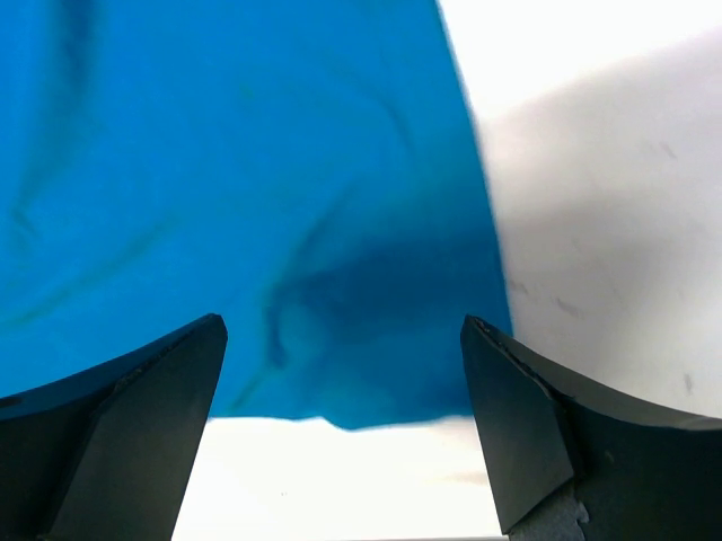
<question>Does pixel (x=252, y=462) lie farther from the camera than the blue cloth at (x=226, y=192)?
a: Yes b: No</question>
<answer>a</answer>
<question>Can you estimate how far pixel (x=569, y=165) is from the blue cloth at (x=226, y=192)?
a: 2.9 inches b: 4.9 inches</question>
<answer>b</answer>
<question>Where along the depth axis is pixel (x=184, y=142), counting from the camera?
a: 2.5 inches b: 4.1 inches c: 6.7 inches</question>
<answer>c</answer>
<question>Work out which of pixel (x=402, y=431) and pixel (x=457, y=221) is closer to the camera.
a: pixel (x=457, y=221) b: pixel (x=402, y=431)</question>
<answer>a</answer>
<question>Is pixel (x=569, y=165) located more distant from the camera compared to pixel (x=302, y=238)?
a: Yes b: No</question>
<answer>b</answer>
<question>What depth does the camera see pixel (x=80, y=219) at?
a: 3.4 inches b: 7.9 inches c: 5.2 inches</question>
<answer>b</answer>
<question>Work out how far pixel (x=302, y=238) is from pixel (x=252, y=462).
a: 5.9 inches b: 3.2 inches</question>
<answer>a</answer>
